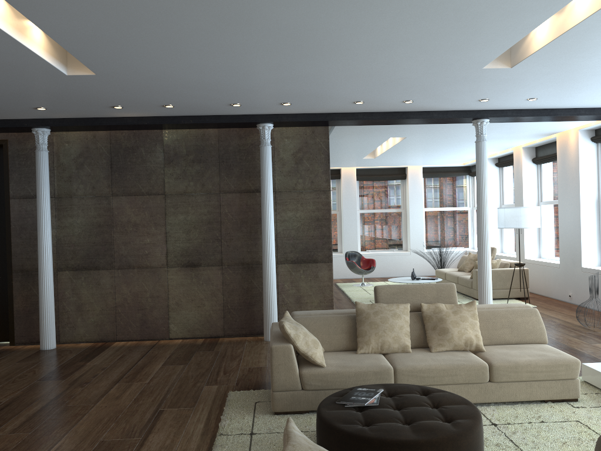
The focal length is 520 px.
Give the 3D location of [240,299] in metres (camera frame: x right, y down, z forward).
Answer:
(-0.84, 1.02, 7.22)

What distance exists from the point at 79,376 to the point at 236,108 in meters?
3.54

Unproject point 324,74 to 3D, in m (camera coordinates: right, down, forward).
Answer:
(0.23, -1.46, 5.03)

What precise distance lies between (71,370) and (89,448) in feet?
7.56

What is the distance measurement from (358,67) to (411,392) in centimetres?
290

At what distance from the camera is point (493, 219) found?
1272cm

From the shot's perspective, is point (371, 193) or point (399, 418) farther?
point (371, 193)

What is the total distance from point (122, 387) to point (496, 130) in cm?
684

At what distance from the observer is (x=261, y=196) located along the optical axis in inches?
275

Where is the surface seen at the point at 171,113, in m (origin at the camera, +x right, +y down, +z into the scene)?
(-1.64, -1.42, 6.60)

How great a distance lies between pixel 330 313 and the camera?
4.98m

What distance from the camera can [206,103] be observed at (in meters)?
6.09

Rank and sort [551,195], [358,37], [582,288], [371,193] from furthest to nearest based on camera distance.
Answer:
1. [371,193]
2. [551,195]
3. [582,288]
4. [358,37]

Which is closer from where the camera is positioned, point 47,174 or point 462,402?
point 462,402

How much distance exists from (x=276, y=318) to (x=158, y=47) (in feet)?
13.1

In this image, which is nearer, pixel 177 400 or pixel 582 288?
pixel 177 400

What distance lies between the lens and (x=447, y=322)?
15.4ft

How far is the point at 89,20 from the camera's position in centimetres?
356

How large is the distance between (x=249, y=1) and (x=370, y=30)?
1.02 m

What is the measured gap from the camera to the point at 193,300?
23.6ft

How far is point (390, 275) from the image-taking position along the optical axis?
557 inches

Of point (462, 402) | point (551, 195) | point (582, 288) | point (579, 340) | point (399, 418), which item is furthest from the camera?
point (551, 195)

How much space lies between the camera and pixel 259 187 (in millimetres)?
7228
